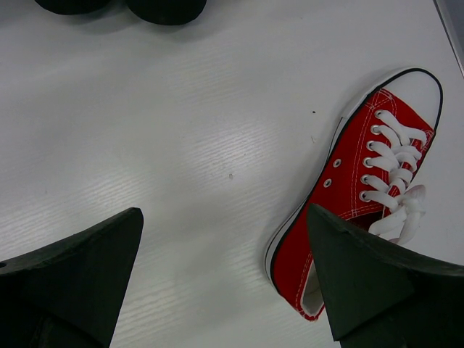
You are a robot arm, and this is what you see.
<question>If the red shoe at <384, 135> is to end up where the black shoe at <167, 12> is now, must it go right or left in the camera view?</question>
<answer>Left.</answer>
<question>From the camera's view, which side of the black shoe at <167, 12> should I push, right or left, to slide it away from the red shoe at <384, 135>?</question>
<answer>Right.</answer>
